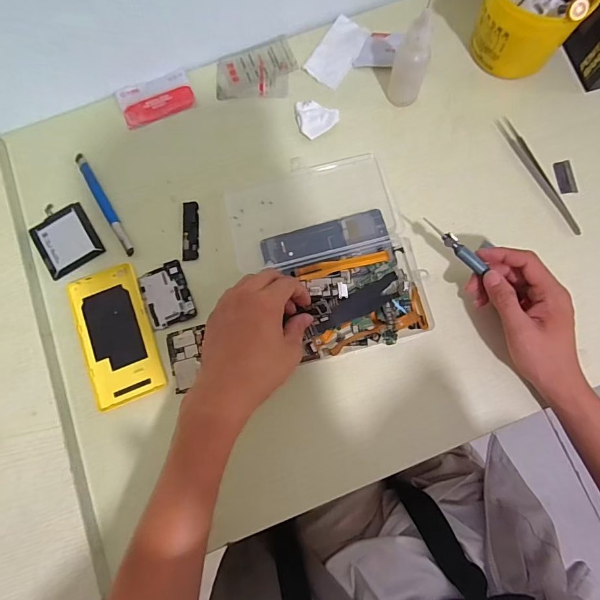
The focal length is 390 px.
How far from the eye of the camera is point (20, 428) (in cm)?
39.0

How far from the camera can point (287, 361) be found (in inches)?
12.53

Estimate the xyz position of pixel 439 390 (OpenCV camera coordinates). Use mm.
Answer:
(138, 89, 379)

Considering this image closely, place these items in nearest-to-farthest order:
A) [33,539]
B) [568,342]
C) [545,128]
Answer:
1. [568,342]
2. [33,539]
3. [545,128]

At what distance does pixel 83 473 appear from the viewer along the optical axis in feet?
1.292

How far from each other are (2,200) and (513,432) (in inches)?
45.46

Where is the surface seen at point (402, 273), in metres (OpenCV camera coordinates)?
(0.106, -0.027, 0.392)

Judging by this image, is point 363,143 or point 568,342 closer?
point 568,342

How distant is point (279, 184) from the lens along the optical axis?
1.413ft

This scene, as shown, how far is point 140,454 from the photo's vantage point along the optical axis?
391 mm

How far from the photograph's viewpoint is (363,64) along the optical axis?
0.450 meters

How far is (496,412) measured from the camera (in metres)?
0.373

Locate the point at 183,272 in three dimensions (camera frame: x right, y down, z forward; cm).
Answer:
(-12.3, -3.0, 42.0)

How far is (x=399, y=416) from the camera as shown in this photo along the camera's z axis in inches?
15.05

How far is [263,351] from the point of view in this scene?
0.989 feet

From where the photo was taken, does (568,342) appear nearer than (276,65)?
Yes

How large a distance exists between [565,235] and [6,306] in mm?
589

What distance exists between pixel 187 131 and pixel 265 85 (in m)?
0.107

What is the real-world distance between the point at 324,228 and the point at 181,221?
0.158 meters

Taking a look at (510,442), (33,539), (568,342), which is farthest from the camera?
(510,442)

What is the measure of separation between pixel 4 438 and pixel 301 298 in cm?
30.8

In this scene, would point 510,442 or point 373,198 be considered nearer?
point 373,198

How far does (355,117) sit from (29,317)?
404mm
